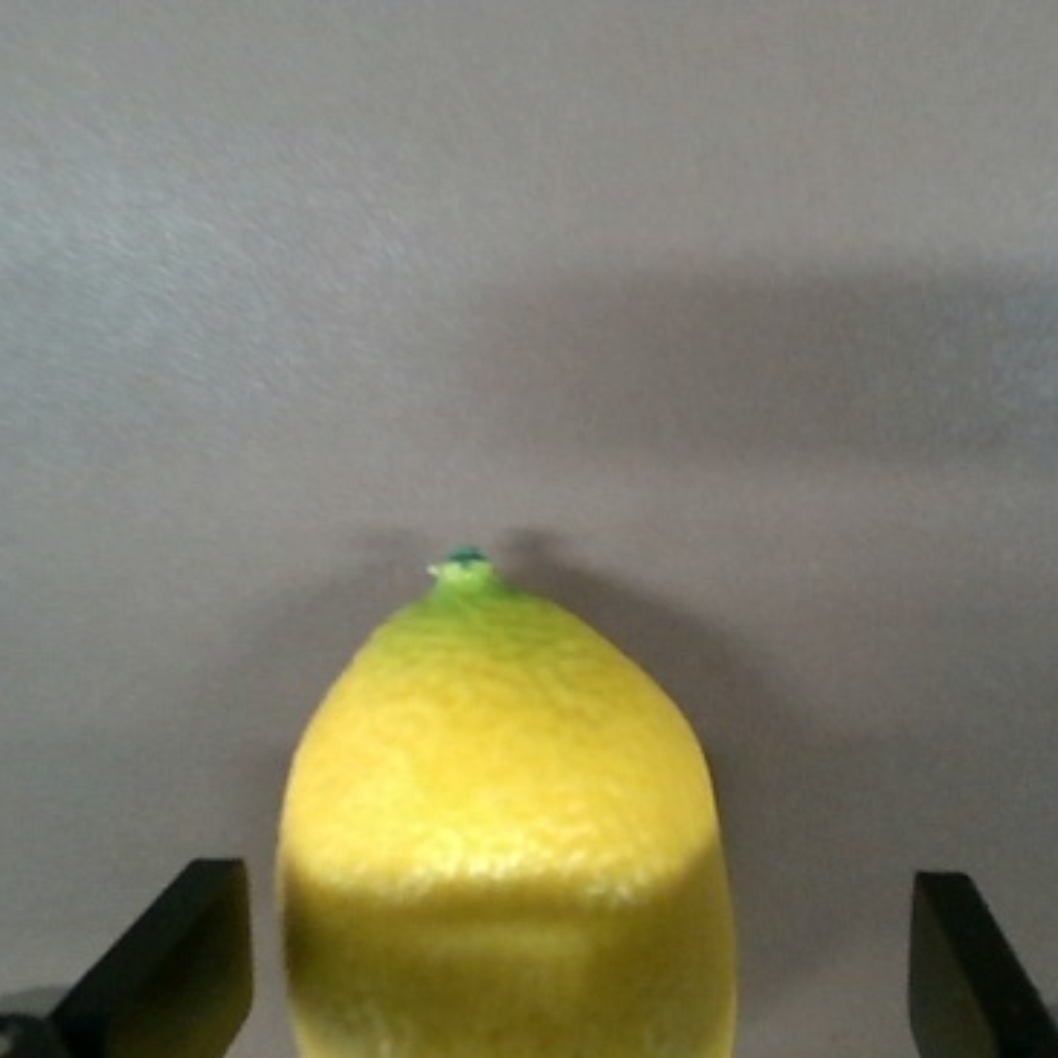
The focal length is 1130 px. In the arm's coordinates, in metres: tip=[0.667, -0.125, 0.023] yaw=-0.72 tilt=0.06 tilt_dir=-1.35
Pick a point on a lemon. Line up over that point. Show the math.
Lemon: at (505, 876)
Going straight down, the gripper lands at: (582, 924)
Gap right in the picture ≈ -0.008 m
Gap up in the picture ≈ 0.022 m
Picture right, in the arm's axes = (cos(yaw), sin(yaw)) = (cos(-0.72), sin(-0.72)) = (0.752, -0.659)
Picture up, in the arm's axes = (-sin(yaw), cos(yaw)) = (0.659, 0.752)
Move = gap right * picture right + gap up * picture up = -0.008 * (0.752, -0.659) + 0.022 * (0.659, 0.752) = (0.008, 0.022) m
New position = tip + move = (0.667, -0.125) + (0.008, 0.022) = (0.675, -0.103) m
Distance to move = sqrt(0.008^2 + 0.022^2) = 0.023 m
Already lined up (within 0.02 m)? 0.023 >= 0.02, so no
